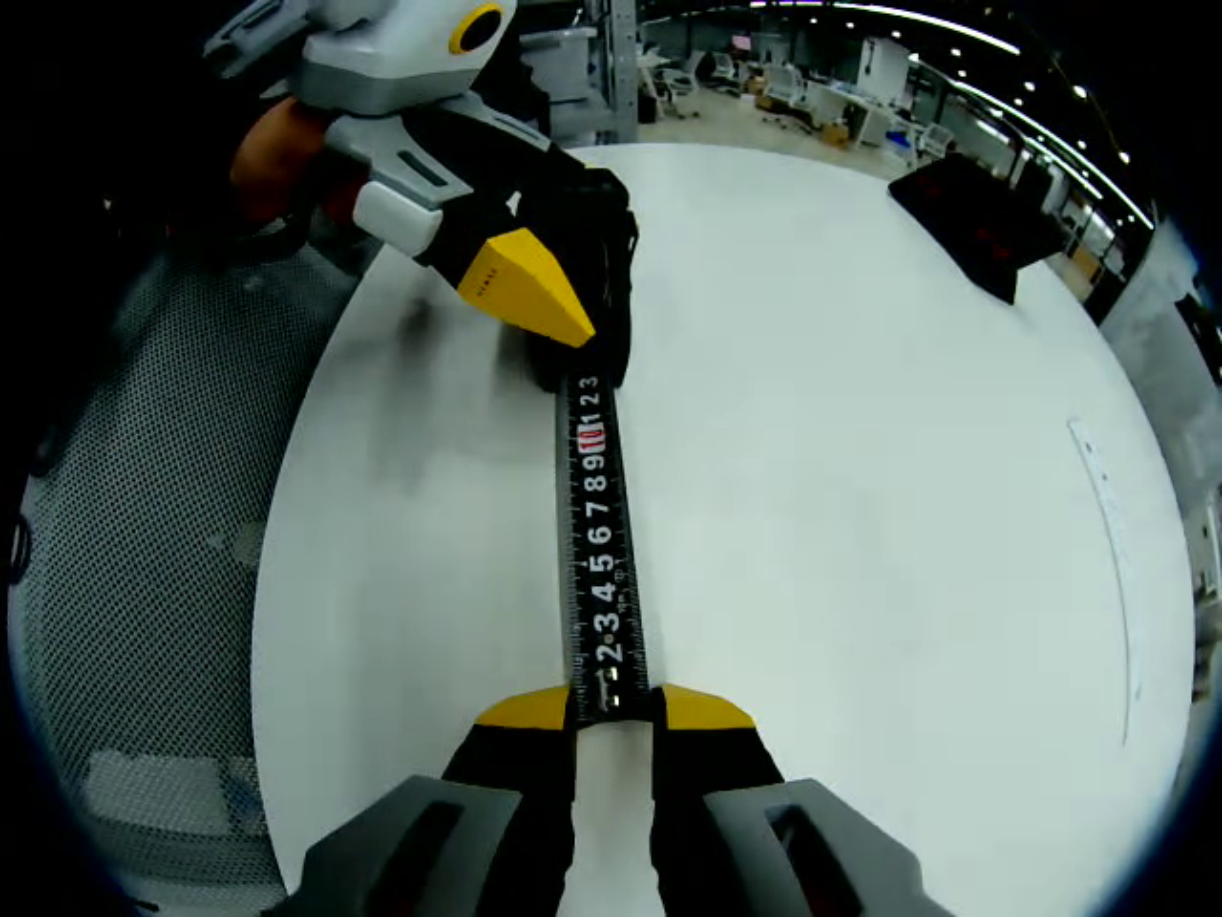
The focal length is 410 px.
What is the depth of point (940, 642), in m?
0.122
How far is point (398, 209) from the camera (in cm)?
10.1
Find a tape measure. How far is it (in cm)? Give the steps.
Position in the image: (600, 593)
Opposite edges: (561, 551), (630, 544)
Apparent size = √((630 - 561)² + (551 - 544)²) = 69 px
Actual size ≈ 2.1 cm
Distance from the camera = focal length · actual size / apparent size = 410 · 2.1 / 69 = 12.5 cm
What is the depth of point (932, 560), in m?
0.138
